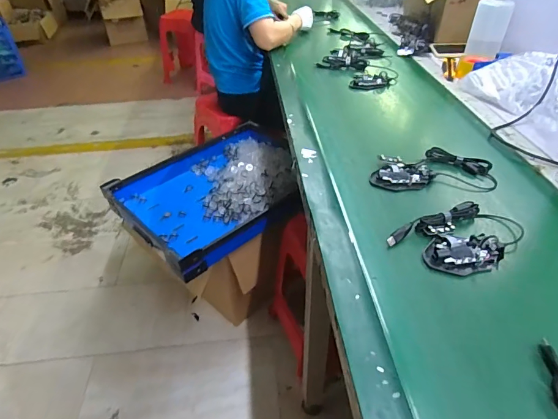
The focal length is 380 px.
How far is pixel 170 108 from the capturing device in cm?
247.5

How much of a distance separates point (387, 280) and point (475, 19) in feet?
3.050

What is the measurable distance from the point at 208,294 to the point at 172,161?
1.572 feet

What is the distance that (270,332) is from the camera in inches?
51.52

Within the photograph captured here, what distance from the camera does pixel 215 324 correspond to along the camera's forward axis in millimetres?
1320

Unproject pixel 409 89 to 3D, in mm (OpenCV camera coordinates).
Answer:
(350, -323, 1018)

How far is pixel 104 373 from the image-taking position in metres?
1.177

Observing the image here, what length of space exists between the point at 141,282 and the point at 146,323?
0.647 ft

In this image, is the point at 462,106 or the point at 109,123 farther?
the point at 109,123

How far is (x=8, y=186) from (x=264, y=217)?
157.0 centimetres

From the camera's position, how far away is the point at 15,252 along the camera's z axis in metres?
1.585

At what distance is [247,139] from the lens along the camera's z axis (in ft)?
4.704

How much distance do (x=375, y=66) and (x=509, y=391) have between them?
0.938 m

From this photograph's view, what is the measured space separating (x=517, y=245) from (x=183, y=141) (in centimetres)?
194.6

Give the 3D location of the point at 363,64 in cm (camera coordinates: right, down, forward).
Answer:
(25.2, -43.0, 112.5)

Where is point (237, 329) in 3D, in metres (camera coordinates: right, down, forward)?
(-0.144, 0.411, 1.302)

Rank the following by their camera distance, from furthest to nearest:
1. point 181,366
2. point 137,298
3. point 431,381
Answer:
point 137,298 → point 181,366 → point 431,381

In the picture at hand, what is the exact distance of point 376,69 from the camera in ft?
3.586

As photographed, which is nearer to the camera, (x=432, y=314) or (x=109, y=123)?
(x=432, y=314)

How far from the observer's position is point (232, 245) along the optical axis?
1.039 metres

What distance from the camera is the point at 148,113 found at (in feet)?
7.991

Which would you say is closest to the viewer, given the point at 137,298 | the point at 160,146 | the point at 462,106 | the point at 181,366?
the point at 462,106
